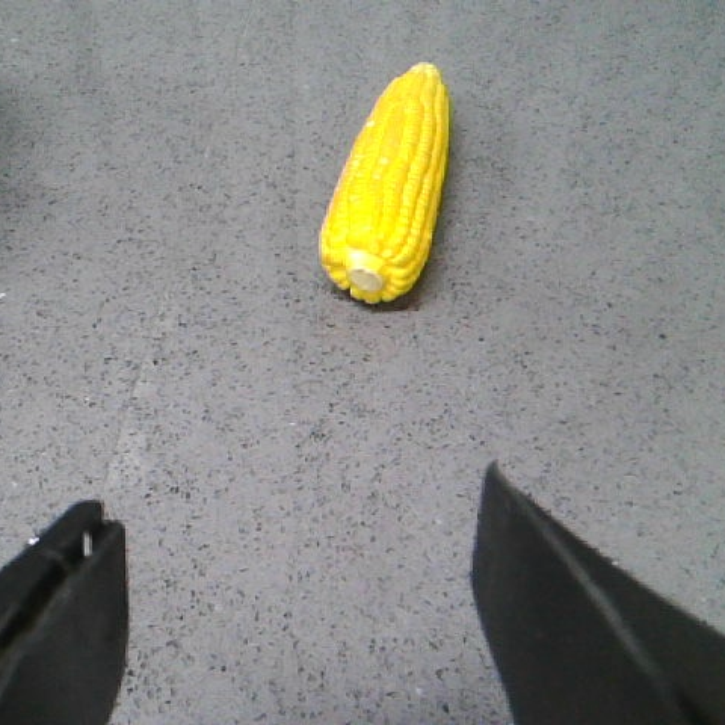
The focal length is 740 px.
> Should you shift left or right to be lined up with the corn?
right
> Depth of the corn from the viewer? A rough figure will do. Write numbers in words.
three hundred thirty-seven millimetres
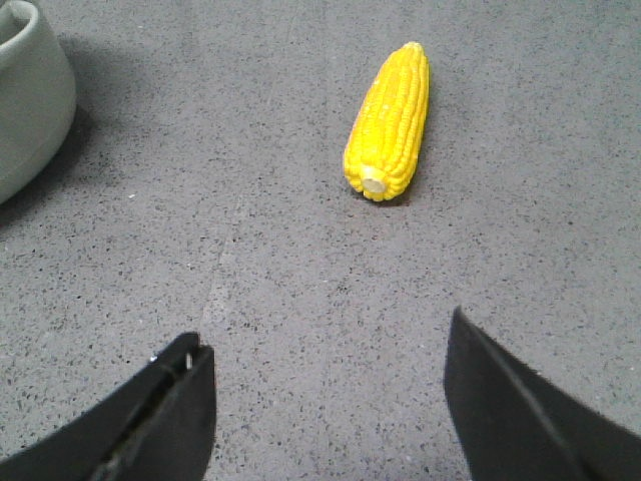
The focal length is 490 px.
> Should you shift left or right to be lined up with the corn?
right
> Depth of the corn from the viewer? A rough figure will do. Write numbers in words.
three hundred thirty-eight millimetres
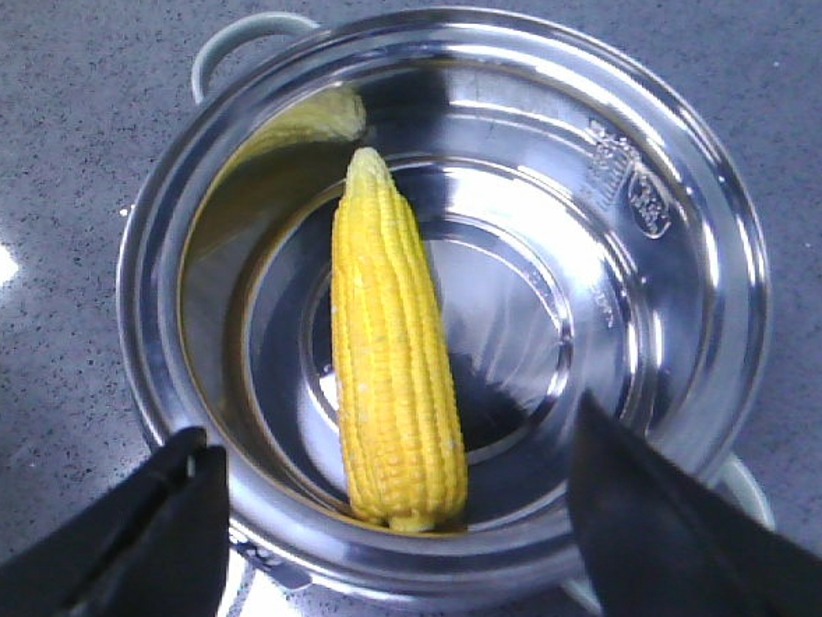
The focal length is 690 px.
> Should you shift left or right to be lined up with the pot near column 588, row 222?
right
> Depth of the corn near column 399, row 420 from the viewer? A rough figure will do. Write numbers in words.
two hundred sixty-eight millimetres
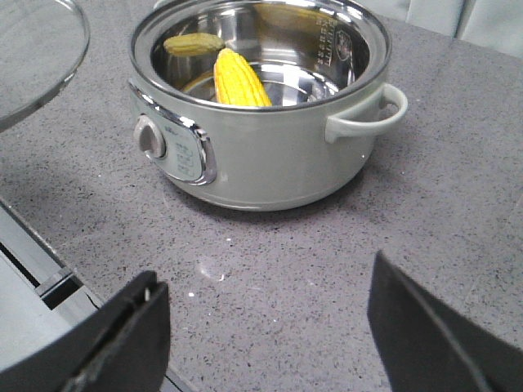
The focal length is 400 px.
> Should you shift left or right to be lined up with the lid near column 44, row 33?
left
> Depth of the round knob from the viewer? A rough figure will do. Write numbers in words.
three hundred forty-four millimetres
